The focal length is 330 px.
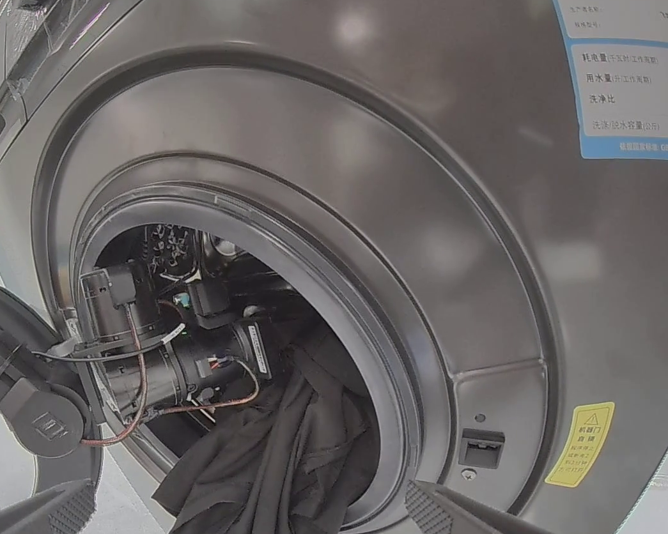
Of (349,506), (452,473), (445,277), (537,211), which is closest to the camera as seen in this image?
(537,211)

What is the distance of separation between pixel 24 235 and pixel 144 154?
0.708 ft

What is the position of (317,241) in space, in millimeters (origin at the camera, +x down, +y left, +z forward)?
(-11, 7, 152)

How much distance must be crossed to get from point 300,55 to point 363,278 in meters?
0.095

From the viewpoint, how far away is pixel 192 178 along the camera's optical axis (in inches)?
6.44

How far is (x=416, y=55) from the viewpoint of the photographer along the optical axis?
0.106 metres

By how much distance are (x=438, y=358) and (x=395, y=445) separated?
0.063 meters

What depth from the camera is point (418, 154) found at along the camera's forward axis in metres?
0.121

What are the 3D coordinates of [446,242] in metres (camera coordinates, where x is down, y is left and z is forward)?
(-0.010, -0.043, 0.131)

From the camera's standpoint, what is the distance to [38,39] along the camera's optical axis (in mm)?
138

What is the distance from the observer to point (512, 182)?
0.112 meters

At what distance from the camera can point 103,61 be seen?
14.0 cm

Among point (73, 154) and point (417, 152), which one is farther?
point (73, 154)

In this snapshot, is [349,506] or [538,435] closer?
[538,435]

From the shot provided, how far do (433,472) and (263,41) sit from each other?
0.228m

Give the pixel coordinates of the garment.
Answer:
(268, 503)

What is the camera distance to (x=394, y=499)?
0.190 m

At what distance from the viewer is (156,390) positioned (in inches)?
8.05
